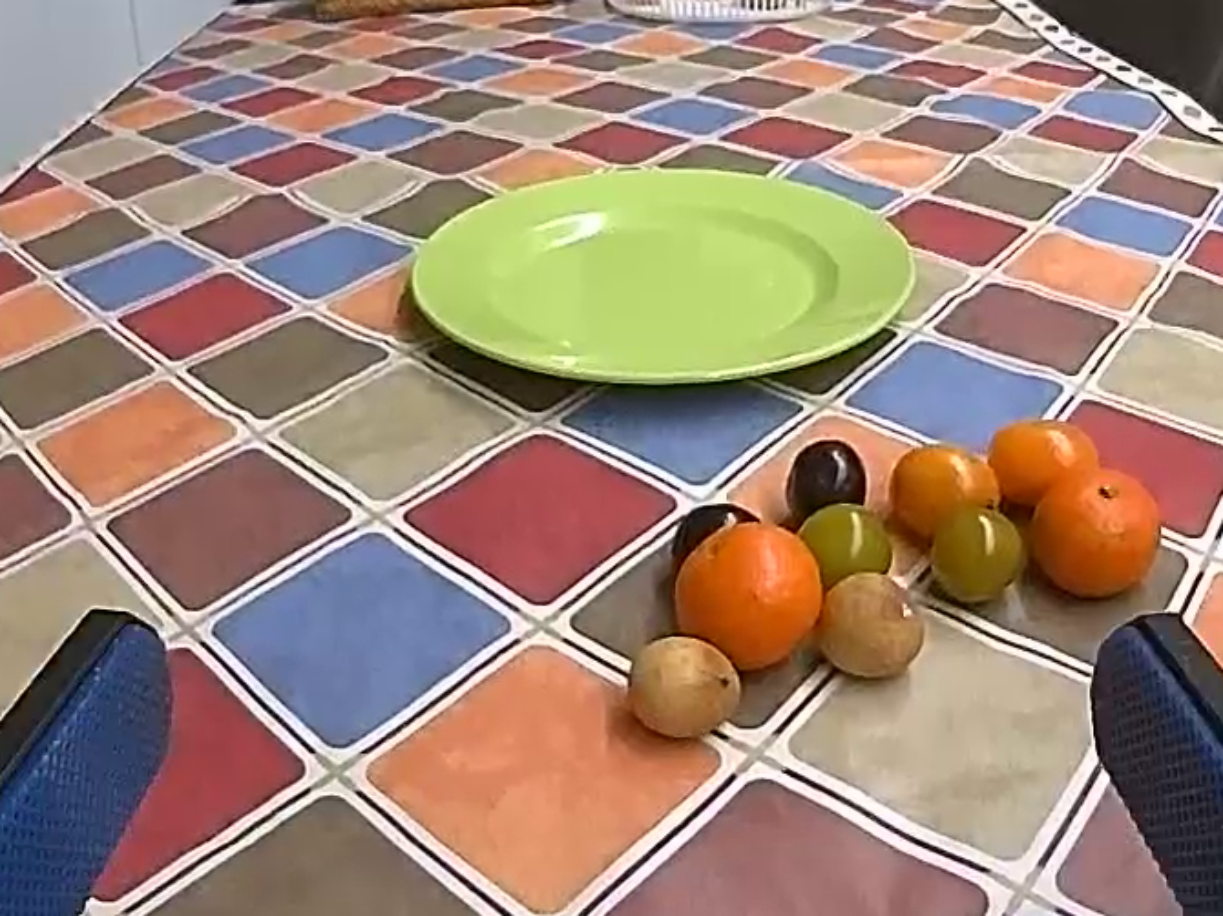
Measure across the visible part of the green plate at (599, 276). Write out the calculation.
Real size ≈ 21.9 cm
Opposite edges: (411, 276), (909, 276)
Size in pixels = 909 - 411 = 498 px
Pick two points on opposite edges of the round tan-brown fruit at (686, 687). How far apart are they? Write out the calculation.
Real size ≈ 2.8 cm
Opposite edges: (628, 687), (740, 687)
Size in pixels = 740 - 628 = 112 px
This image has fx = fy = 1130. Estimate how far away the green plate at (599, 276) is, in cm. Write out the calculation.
Depth = focal length * real size / size in pixels = 1130 * 21.9 / 498 = 49.7 cm
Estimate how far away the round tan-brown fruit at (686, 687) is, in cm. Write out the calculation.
Depth = focal length * real size / size in pixels = 1130 * 2.8 / 112 = 28.2 cm
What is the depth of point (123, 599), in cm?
32.5
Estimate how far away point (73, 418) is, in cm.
42.5
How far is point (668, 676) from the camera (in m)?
0.268
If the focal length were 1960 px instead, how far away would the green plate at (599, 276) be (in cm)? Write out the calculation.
Depth = focal length * real size / size in pixels = 1960 * 21.9 / 498 = 86.2 cm
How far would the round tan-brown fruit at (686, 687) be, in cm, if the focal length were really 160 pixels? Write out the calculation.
Depth = focal length * real size / size in pixels = 160 * 2.8 / 112 = 4.0 cm
